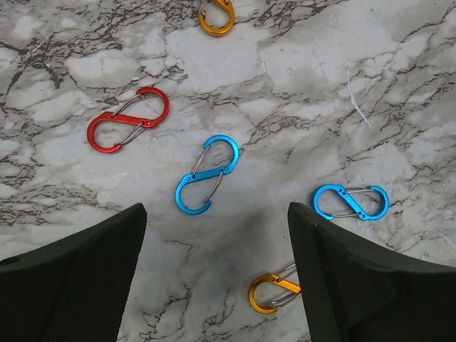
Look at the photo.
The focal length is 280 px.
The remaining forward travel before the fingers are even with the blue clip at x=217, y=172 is one inch.
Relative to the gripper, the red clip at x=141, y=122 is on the left.
